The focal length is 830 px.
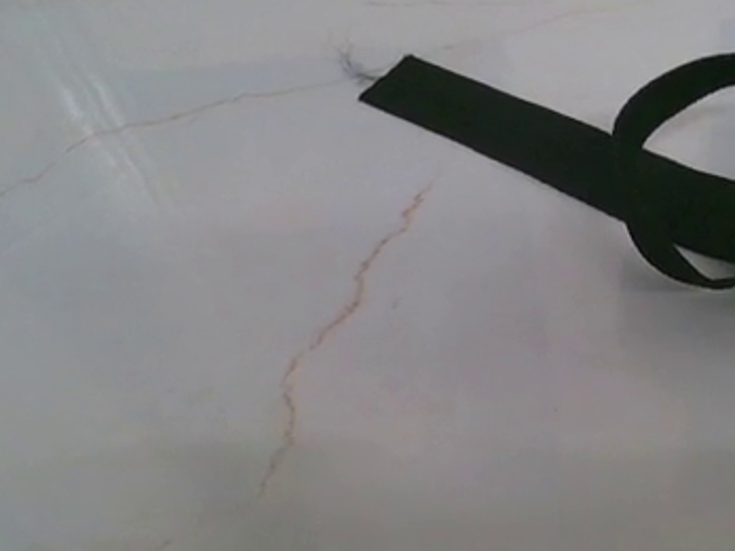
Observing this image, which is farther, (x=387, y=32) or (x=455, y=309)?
(x=387, y=32)

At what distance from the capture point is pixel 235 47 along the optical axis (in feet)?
1.003

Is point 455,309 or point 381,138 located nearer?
point 455,309

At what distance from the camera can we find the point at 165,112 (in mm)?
288

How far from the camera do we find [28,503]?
0.636 feet

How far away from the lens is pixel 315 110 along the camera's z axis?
0.879 feet

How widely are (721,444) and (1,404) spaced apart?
6.77 inches

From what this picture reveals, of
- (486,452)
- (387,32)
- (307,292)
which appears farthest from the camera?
(387,32)

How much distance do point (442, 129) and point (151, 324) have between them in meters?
0.099

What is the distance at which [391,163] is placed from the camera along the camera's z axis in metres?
0.242

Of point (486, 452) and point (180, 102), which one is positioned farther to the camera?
point (180, 102)

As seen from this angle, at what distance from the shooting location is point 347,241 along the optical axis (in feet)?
0.739

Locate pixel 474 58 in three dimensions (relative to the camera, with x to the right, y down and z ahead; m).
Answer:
(0.034, -0.070, 0.267)

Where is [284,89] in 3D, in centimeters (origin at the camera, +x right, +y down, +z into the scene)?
(-2.7, -6.1, 28.0)

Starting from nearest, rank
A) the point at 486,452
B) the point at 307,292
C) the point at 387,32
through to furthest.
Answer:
the point at 486,452 < the point at 307,292 < the point at 387,32

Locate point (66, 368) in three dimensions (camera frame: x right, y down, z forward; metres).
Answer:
(-0.076, 0.024, 0.219)

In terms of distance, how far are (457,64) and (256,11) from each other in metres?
0.092

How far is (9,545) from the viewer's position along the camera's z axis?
187 mm

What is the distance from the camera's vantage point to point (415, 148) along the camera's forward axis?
0.244 meters

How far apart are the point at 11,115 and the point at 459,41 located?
161mm

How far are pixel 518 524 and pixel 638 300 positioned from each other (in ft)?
0.202

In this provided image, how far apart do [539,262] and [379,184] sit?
56mm

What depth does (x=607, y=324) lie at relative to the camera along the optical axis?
186 mm
